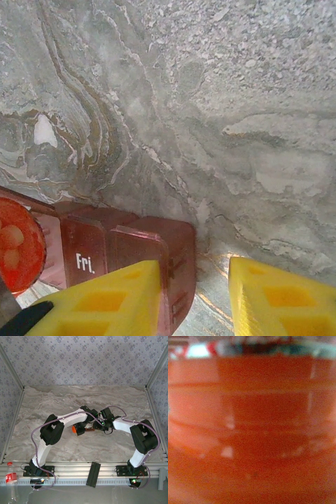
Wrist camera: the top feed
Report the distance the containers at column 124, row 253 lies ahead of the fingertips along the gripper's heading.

0.5 inches.

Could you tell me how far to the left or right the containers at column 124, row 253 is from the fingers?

1.1 inches left.

